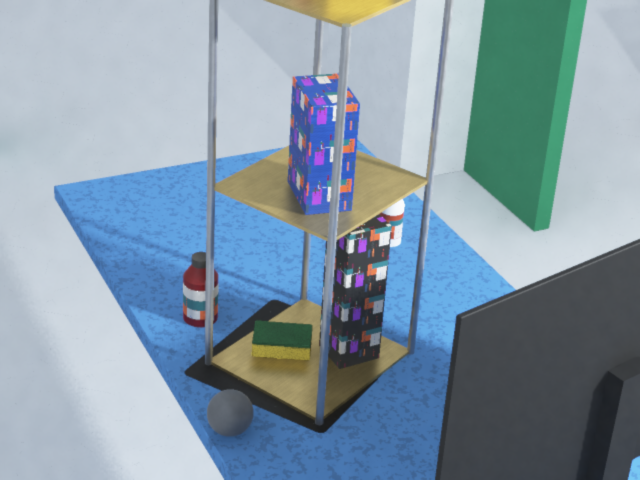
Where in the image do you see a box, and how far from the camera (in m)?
[358,293], 1.986 m

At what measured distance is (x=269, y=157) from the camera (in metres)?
1.973

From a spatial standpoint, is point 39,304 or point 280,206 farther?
point 39,304

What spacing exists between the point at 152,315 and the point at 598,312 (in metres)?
0.851

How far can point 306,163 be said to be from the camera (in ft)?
5.906

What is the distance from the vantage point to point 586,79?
5200 mm

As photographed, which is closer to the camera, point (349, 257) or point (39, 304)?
point (349, 257)

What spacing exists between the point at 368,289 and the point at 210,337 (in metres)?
0.251

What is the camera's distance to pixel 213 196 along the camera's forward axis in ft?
6.210

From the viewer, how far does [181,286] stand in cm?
222.9

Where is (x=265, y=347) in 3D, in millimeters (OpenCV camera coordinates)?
(-84, 165, 2049)

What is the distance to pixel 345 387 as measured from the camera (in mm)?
2007

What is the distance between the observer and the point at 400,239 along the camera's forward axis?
7.817 ft

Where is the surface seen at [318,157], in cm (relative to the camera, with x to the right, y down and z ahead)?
(-0.2, -11.1, 179.0)

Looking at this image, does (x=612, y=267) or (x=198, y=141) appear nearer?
(x=612, y=267)

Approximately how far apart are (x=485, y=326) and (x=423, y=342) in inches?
28.31

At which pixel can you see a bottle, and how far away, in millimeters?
[197, 292], 2096 millimeters

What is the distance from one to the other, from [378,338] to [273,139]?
2619 millimetres

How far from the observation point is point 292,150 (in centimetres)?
186.6
